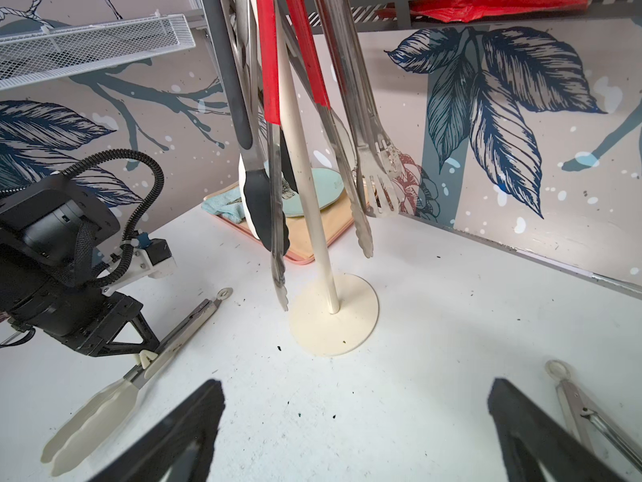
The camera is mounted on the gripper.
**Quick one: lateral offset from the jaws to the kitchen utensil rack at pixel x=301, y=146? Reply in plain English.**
2.1 in left, more or less.

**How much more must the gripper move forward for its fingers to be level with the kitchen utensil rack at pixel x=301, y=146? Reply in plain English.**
8.4 in from the fingertips.

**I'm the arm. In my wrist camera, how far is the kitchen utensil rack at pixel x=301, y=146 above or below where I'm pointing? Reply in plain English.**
Around 1.8 in up, I think.

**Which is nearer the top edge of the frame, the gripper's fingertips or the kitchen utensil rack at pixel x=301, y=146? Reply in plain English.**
The kitchen utensil rack at pixel x=301, y=146 is nearer the top of the frame than the gripper's fingertips.

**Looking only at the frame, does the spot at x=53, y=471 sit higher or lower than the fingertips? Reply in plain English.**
In the frame, the spot at x=53, y=471 appears lower than the fingertips.

